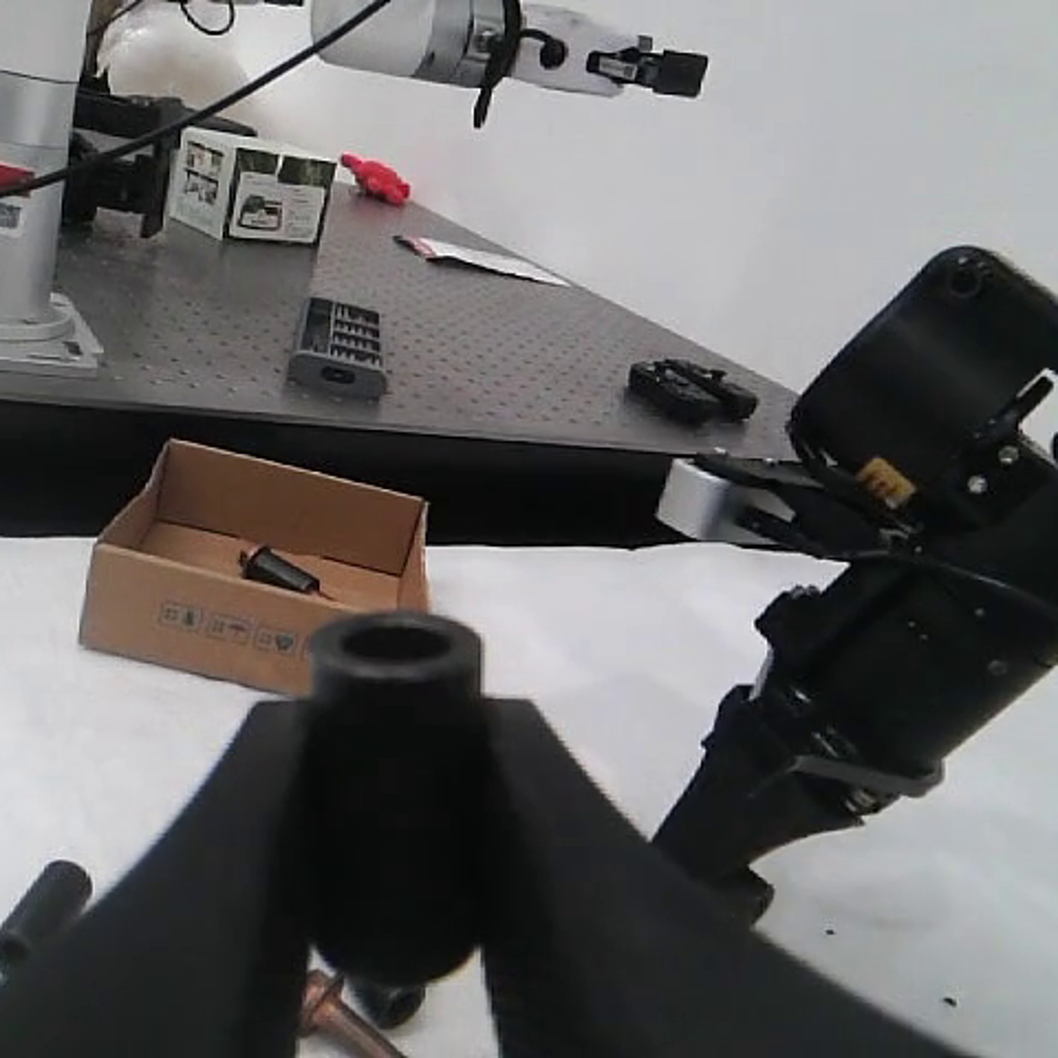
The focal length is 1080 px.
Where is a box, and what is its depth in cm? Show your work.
Location: (239, 186)
Edges: (240, 238), (260, 141)
Span in pixels = sqrt((260 - 240)^2 + (238 - 141)^2) = 99 px
True span: about 9.9 cm
Distance from the camera = focal length * true span / span in pixels = 1080 * 9.9 / 99 = 108.0 cm
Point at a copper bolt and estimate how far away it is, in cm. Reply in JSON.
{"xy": [327, 1015], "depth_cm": 32.0}
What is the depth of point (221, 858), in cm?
8.3
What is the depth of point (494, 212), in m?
1.621
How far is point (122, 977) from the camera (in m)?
0.068
